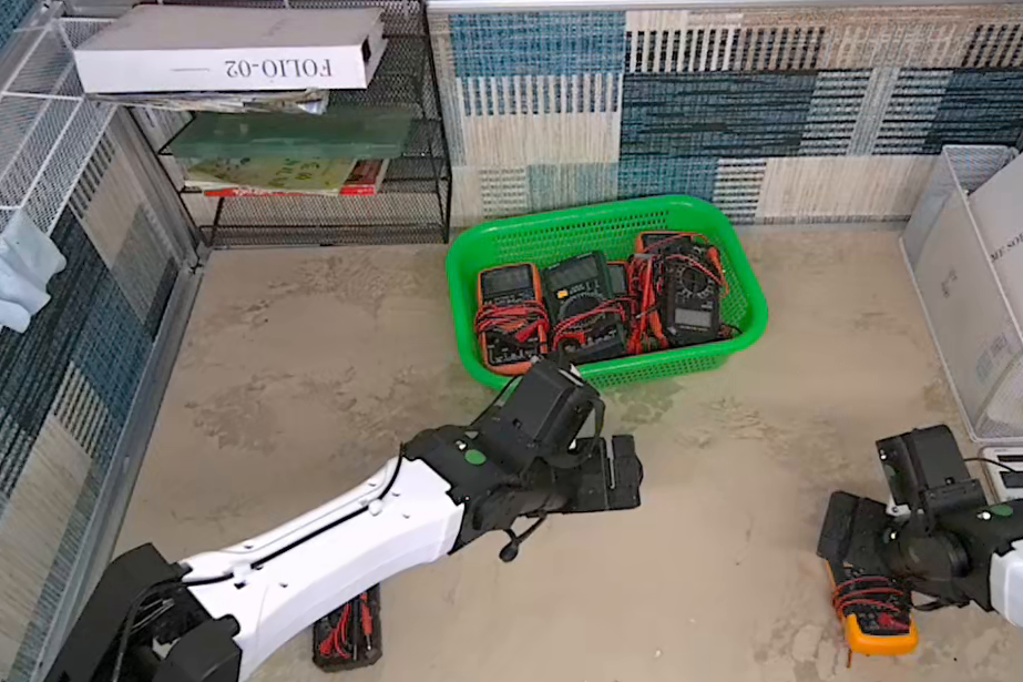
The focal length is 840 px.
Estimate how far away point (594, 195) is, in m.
1.223
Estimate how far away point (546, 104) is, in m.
1.107
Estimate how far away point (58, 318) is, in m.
0.957
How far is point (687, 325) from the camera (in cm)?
98.4
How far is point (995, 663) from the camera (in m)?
0.851
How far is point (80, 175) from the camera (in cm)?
82.5
